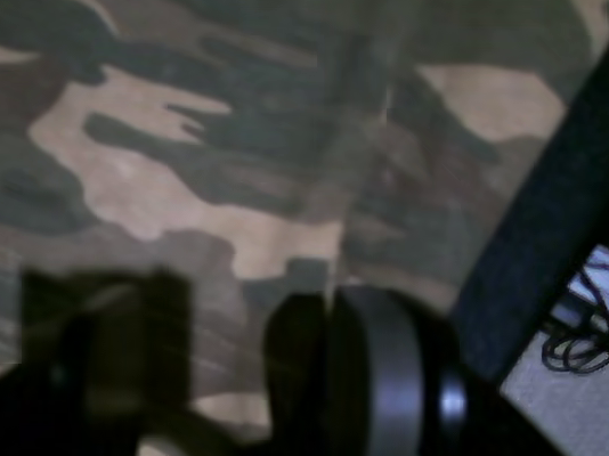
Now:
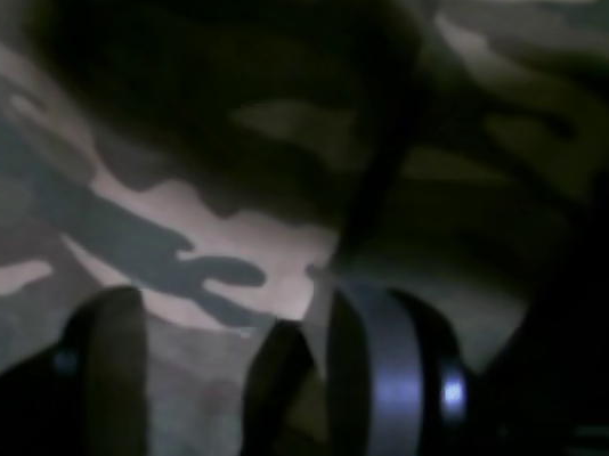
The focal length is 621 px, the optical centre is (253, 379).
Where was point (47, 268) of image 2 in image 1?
out of view
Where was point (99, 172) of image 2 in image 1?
out of view
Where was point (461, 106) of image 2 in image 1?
out of view
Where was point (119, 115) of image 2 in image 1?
out of view
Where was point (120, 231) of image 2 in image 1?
out of view
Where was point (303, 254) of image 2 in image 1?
out of view
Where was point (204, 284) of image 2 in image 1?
out of view
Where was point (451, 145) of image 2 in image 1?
out of view
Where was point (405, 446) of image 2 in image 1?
on the gripper
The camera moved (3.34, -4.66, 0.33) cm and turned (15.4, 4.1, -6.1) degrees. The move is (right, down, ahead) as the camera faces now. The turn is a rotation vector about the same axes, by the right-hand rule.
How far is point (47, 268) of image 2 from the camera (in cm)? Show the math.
Same point in image 1: out of view, so can't triangulate
Depth ≈ 15.0 cm
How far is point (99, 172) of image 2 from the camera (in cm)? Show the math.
Same point in image 1: out of view, so can't triangulate
Depth ≈ 15.2 cm
